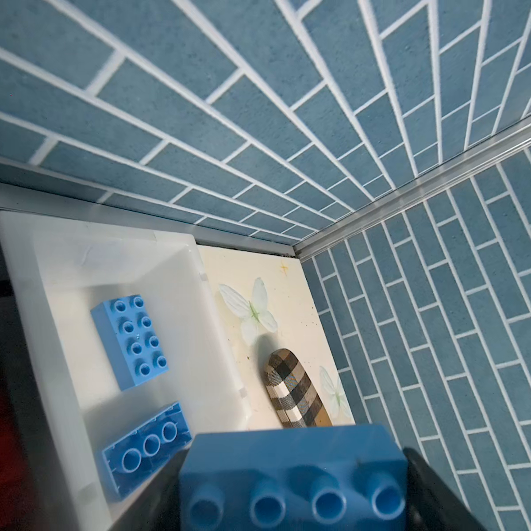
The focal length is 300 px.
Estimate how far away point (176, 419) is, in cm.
23.2
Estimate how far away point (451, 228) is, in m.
0.543
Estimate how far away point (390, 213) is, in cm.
57.6
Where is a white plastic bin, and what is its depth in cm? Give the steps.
Pixel: (78, 251)
Endpoints: (35, 376), (219, 320)
Size in the image = sqrt((219 - 35)^2 + (376 - 320)^2) = 192 px
Actual size: about 11.5 cm
Distance = focal length * actual size / size in the image = 300 * 11.5 / 192 = 18.0 cm
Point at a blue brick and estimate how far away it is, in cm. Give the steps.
Pixel: (120, 316)
Endpoints: (114, 299), (146, 381)
Size in the image = sqrt((146 - 114)^2 + (381 - 299)^2) = 88 px
Actual size: about 6.2 cm
Distance = focal length * actual size / size in the image = 300 * 6.2 / 88 = 21.1 cm
